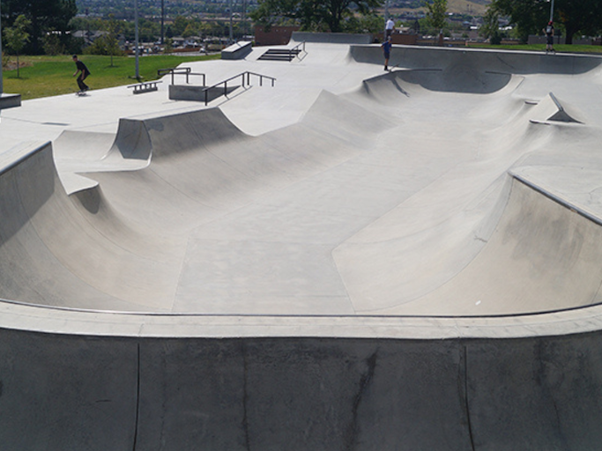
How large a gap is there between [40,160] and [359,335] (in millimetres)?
8777

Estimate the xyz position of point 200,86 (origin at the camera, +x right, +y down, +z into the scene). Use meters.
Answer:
(-3.94, -5.46, 29.36)

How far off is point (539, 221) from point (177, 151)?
35.3 ft

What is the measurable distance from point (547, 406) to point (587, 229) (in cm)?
426

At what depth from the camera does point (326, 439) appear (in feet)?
17.9

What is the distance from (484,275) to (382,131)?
18.4m

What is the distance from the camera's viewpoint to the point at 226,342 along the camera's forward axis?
17.9 ft

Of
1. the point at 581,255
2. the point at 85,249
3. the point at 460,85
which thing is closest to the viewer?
the point at 581,255

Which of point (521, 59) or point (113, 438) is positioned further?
point (521, 59)

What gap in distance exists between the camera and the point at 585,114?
80.9 feet

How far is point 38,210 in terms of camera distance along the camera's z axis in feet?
38.0

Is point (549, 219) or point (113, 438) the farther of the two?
point (549, 219)

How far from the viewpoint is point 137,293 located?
11.5 meters

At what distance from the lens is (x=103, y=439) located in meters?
5.40

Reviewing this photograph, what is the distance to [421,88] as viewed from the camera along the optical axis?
127ft

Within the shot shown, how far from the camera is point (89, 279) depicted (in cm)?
1114

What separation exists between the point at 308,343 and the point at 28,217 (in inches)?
278

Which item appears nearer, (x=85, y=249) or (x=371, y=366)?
(x=371, y=366)

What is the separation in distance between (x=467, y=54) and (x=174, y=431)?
3822 cm

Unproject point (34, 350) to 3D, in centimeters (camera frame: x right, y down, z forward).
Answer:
(-195, 91, 550)

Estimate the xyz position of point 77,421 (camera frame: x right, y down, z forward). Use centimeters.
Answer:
(-162, 142, 544)

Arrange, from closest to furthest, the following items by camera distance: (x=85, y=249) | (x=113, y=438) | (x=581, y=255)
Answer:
(x=113, y=438), (x=581, y=255), (x=85, y=249)

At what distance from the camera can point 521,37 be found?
2922 inches
